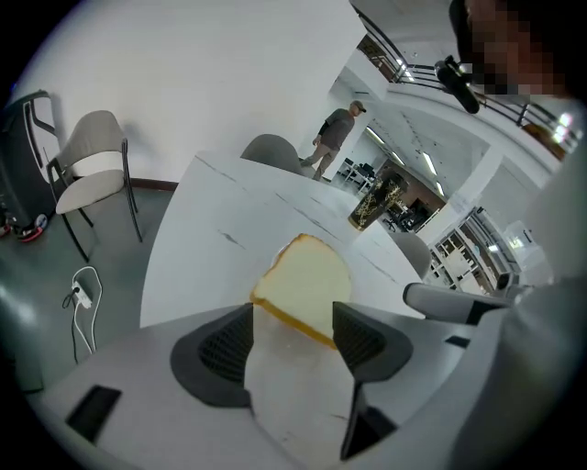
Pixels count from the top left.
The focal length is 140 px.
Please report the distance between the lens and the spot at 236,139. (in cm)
Looks like 95.8 cm.

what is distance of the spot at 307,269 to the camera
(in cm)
That's 17.4 cm.

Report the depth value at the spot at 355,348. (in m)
Around 0.062 m.

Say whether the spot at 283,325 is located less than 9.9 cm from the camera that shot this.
No

